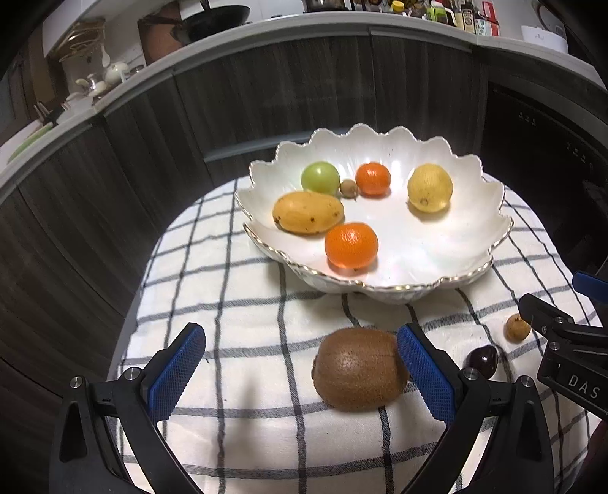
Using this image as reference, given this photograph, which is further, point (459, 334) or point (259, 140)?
point (259, 140)

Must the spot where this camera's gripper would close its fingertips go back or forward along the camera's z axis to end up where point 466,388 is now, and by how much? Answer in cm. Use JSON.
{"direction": "back", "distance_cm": 7.6}

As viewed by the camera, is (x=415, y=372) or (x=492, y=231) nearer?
(x=415, y=372)

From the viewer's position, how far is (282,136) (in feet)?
2.203

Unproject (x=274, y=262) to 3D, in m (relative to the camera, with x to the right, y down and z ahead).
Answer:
(-0.028, 0.005, 0.245)

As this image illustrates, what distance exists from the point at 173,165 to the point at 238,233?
65.9 centimetres

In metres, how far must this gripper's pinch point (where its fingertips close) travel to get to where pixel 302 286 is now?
0.089

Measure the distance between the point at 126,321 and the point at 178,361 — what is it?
920 millimetres

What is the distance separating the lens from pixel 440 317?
0.171 meters

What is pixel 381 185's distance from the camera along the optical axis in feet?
0.869

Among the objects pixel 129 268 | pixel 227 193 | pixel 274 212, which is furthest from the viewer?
pixel 129 268

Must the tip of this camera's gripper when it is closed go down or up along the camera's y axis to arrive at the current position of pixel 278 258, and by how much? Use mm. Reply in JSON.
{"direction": "up", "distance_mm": 34}

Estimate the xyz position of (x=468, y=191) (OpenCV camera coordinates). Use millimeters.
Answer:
(199, -79, 219)

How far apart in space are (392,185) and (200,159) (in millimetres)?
686

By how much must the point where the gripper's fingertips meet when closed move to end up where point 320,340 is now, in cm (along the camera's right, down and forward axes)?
(1.6, 3.1, 4.9)

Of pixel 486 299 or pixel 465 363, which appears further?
pixel 486 299

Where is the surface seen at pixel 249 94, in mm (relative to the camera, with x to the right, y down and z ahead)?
(-156, -486, 561)

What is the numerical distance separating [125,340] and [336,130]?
1072mm

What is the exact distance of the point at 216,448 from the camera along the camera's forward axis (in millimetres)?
123

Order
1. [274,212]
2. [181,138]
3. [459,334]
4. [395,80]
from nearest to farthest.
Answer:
[459,334], [274,212], [395,80], [181,138]

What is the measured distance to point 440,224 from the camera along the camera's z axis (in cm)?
23.3

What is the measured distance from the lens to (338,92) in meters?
0.556

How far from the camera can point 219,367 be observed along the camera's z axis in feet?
0.566

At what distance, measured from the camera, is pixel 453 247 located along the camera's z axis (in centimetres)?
20.4

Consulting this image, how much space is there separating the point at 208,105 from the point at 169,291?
0.629 m

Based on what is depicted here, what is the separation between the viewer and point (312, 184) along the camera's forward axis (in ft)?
0.875

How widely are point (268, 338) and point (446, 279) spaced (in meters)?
0.145
